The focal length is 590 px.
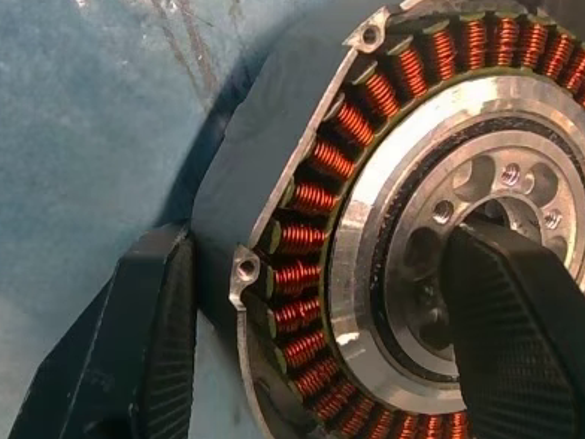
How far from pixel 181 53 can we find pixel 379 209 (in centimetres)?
4.2

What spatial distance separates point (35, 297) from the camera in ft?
0.32

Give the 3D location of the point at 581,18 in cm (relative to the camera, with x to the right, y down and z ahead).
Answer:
(5.5, -3.8, 11.3)

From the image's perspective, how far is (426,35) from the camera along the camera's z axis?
0.09m

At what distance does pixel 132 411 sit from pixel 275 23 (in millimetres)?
70

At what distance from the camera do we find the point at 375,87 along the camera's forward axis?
0.09m

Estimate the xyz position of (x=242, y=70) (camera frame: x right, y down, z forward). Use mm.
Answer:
(-9, -26, 103)

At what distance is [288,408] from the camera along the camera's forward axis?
104mm

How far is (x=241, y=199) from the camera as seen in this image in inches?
3.56

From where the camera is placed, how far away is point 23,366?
0.10 meters

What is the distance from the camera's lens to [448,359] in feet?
0.37

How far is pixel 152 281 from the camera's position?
7.8 centimetres

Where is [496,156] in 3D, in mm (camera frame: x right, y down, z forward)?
(35, -11, 103)

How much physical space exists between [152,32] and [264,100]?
22 millimetres

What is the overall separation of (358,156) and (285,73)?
1.8 centimetres

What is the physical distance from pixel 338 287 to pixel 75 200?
46 millimetres

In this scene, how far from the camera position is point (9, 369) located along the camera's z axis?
0.10 meters

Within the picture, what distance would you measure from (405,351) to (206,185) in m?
0.05
